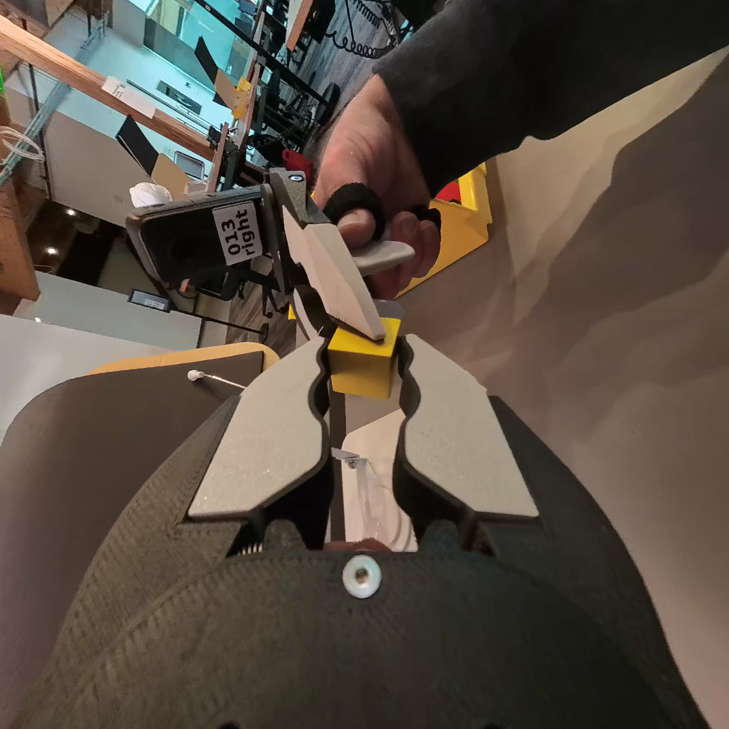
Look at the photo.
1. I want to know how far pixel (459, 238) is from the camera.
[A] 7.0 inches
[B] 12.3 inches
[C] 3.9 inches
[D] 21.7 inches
[B] 12.3 inches
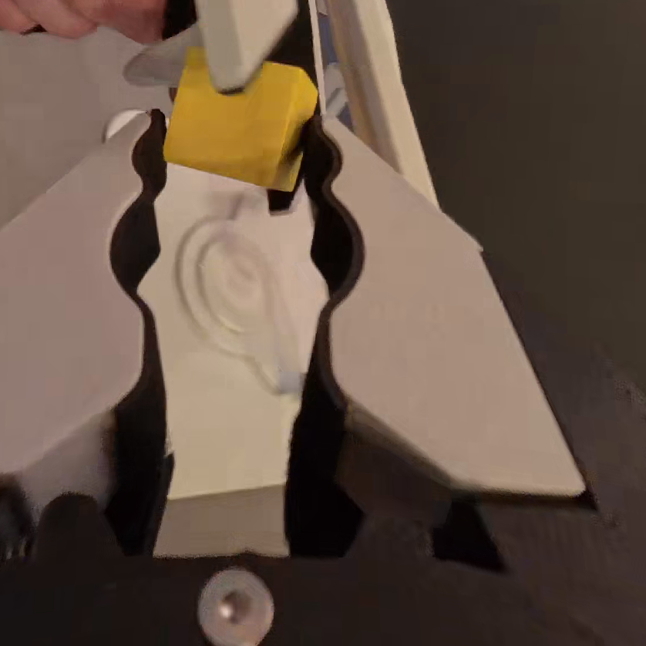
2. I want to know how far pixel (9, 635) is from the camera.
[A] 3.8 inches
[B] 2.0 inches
[B] 2.0 inches
